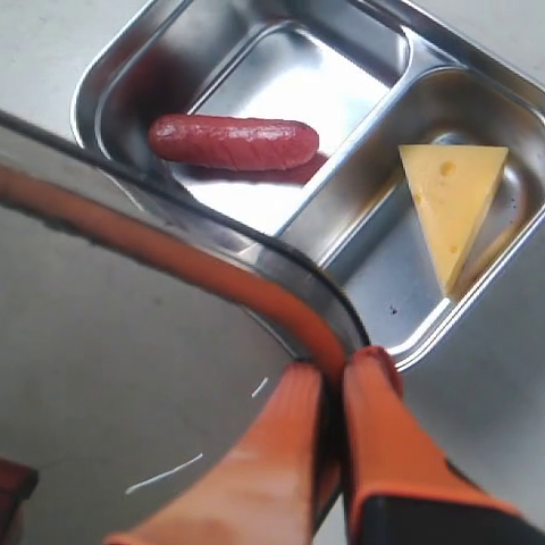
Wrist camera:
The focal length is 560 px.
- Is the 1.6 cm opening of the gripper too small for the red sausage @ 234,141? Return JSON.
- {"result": true}
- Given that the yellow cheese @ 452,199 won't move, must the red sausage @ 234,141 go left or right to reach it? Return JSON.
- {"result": "right"}
